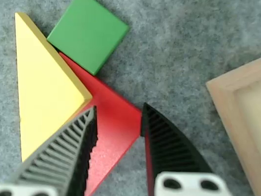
### Find the true width of the green square near (88, 31). Reply in plain English.
From the image, the width of the green square near (88, 31) is estimated at 36 mm.

### What's the camera's distance to the red triangle near (111, 139)? Reply in plain English.
In camera coordinates, the red triangle near (111, 139) has a depth of 133 mm.

